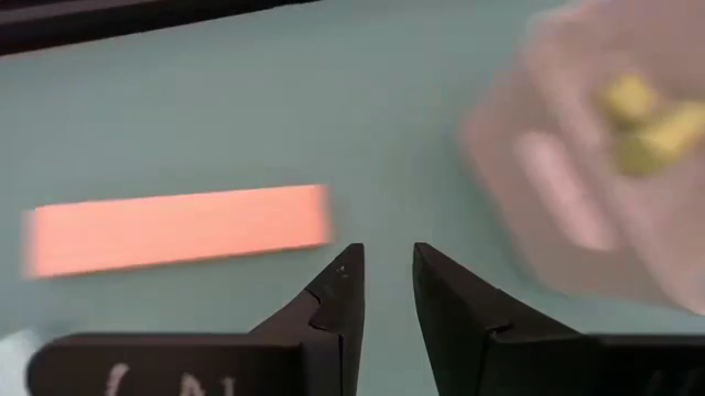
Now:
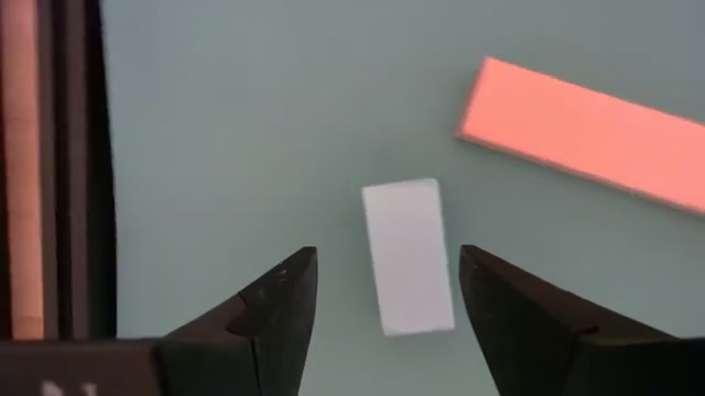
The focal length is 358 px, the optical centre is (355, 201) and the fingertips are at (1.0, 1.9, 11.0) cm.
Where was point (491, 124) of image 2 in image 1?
[68, 256]
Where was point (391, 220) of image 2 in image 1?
out of view
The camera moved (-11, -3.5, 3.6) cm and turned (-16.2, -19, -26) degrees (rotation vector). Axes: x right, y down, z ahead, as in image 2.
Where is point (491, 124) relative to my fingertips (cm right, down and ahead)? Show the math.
Same point in image 1: (68, 256)
Lens distortion: small
Corrected for the turn = (68, 256) rotated by (16.2, 19, 26) degrees = (242, 66)
Disparity in x = 242 - 491 = -249 px
Pixels from centre = 242 - 355 = -113 px
Depth = (focal length * move right - pixels from centre * move ahead) / disparity = (358 * (-11) - (-113) * 3.6) / (-249) = (-3938 - (-406.8)) / (-249) = -3531.2 / (-249) = 14.2 cm
Right of the camera = (x - centre x) * depth / focal length = (491 - 355) * 14.2 / 358 = 5.4 cm
Down from the camera = (y - centre y) * depth / focal length = (124 - 201) * 14.2 / 358 = -3.1 cm
From the fingertips = (right, down, depth) - fingertips = (5.4, -3.1, 14.2) - (1.0, 1.9, 11.0) = (4.4, -5.0, 3.2) cm
Between the fingers? no
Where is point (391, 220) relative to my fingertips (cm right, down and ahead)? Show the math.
Same point in image 1: out of view, so can't triangulate
Depth ~ 13.7 cm
Right of the camera = (x - centre x) * depth / focal length = (391 - 355) * 13.7 / 358 = 1.4 cm
Down from the camera = (y - centre y) * depth / focal length = (220 - 201) * 13.7 / 358 = 0.7 cm
From the fingertips = (right, down, depth) - fingertips = (1.4, 0.7, 13.7) - (1.0, 1.9, 11.0) = (0.4, -1.2, 2.7) cm
Between the fingers? no
